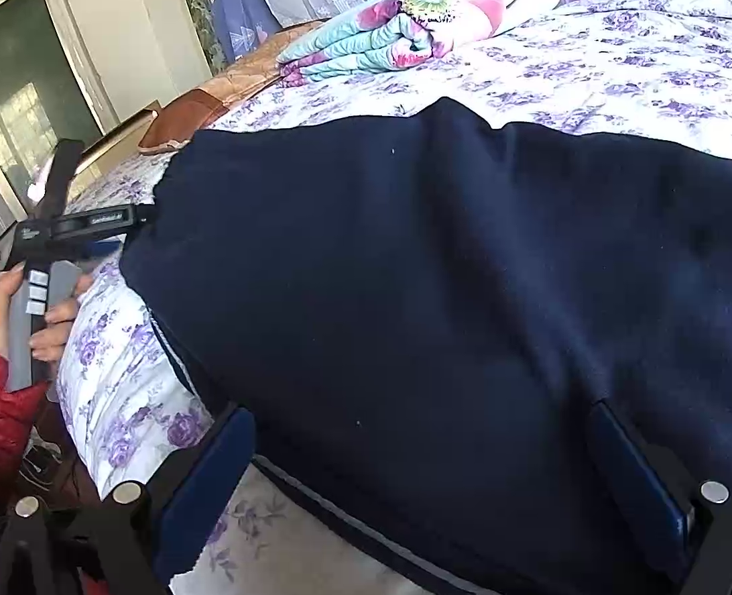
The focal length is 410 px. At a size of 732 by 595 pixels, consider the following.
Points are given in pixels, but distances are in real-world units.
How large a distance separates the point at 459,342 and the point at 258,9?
61.99 inches

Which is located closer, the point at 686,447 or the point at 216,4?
the point at 686,447

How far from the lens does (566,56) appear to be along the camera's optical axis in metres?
0.378

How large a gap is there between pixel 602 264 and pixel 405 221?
0.297 feet

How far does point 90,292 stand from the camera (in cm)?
32.4

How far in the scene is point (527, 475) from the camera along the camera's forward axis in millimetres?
94

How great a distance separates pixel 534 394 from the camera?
10.9 centimetres

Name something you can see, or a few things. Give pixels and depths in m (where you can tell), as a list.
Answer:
- purple-flowered cover [722, 54]
- folded turquoise-and-pink quilt [407, 27]: 0.473 m

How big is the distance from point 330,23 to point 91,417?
0.690 meters

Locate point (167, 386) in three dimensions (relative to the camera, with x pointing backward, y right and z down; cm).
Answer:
(-18.9, -10.2, 4.5)

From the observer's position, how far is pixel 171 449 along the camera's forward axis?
0.153m

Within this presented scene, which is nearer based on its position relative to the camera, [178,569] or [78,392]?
[178,569]

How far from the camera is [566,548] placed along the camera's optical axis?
0.252ft

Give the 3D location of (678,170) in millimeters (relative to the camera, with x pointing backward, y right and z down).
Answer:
(-132, 130, -55)

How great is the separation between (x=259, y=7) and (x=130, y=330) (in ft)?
4.735

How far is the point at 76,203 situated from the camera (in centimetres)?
80.5

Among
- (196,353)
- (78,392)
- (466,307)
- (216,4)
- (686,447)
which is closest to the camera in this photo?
(686,447)

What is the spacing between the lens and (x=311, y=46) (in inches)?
25.45
